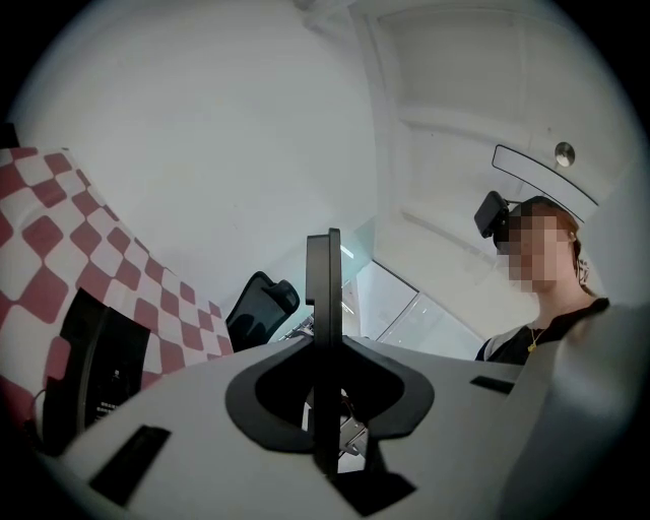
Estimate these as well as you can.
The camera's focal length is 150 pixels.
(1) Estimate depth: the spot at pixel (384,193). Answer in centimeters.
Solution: 167.4 centimeters
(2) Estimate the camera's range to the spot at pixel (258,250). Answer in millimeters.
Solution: 1108 millimeters
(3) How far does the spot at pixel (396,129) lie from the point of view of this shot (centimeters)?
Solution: 127.7 centimeters
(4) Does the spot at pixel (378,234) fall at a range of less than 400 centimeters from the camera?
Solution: Yes
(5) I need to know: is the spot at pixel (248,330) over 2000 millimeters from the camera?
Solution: No
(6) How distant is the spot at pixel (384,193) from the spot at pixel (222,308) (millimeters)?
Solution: 2064 millimeters
